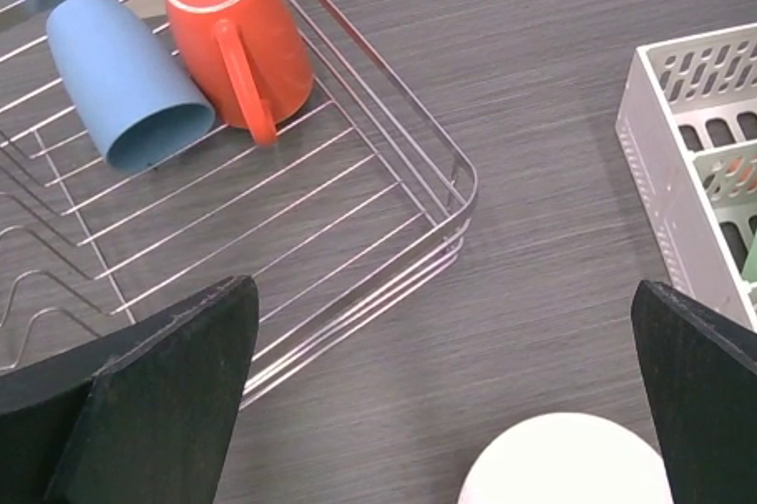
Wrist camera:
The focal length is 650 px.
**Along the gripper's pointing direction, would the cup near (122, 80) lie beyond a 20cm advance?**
Yes.

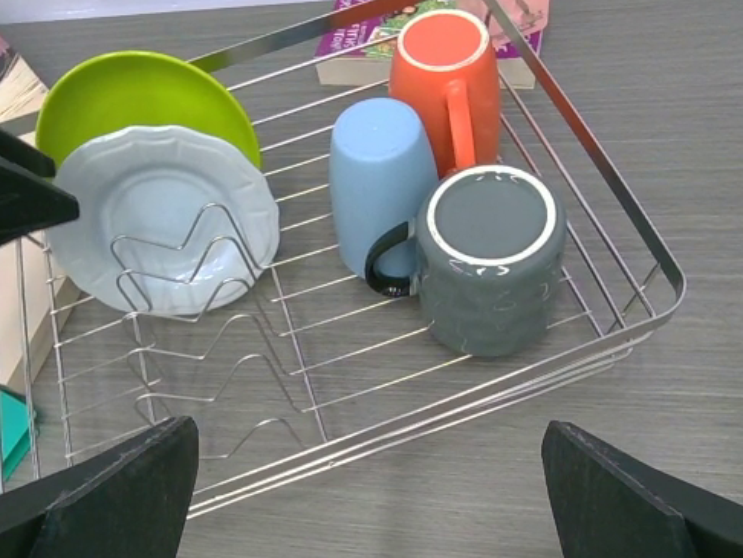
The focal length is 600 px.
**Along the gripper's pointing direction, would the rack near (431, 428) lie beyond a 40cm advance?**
No.

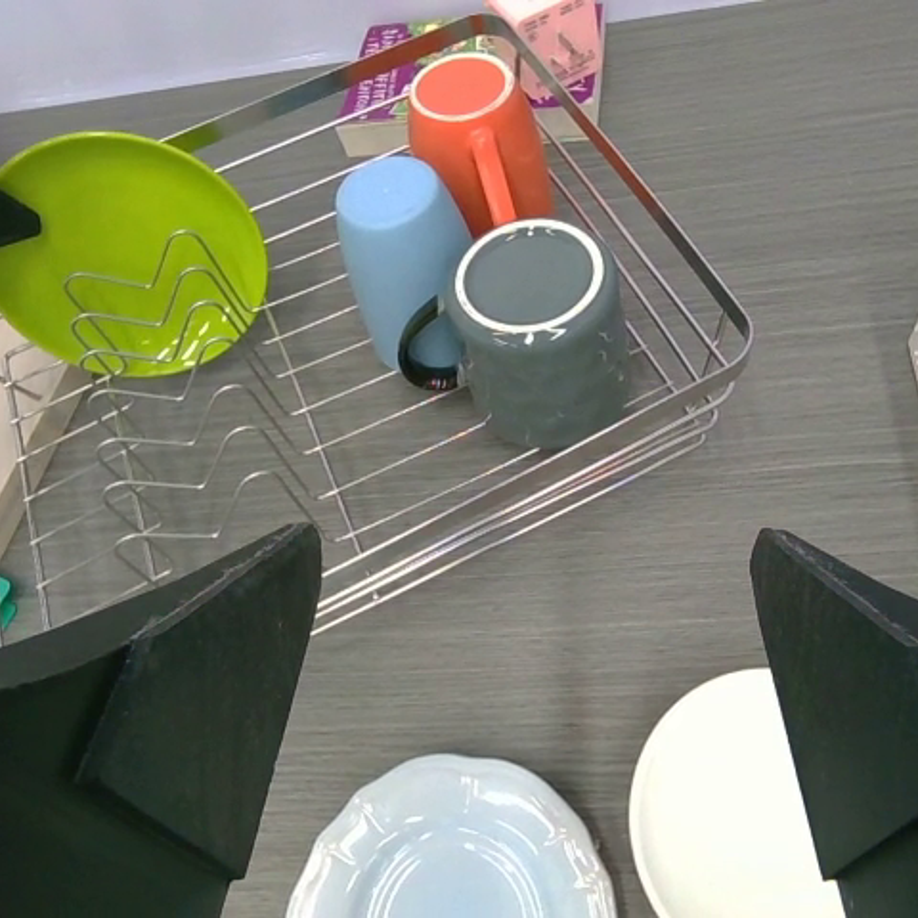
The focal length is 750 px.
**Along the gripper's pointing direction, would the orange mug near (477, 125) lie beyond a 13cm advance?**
Yes.

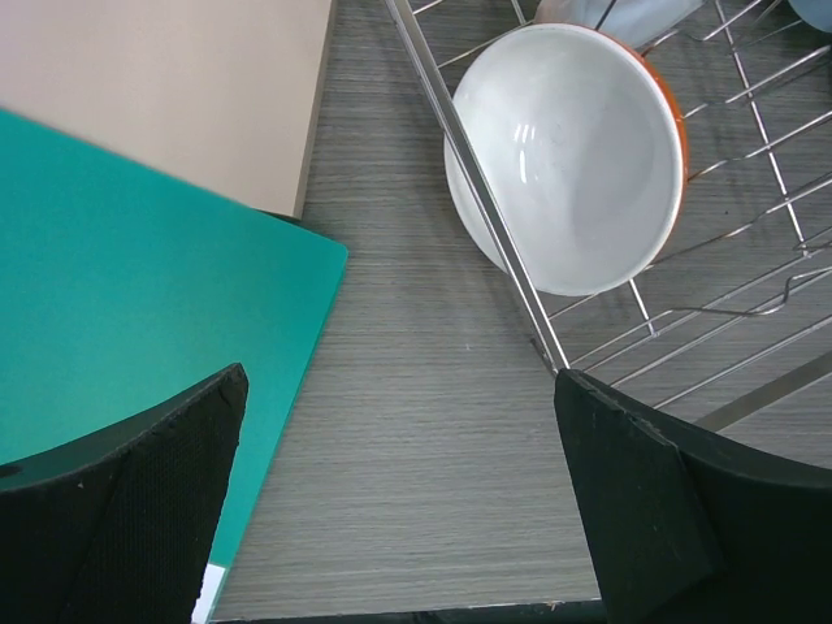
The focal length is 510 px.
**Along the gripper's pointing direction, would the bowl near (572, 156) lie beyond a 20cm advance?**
No.

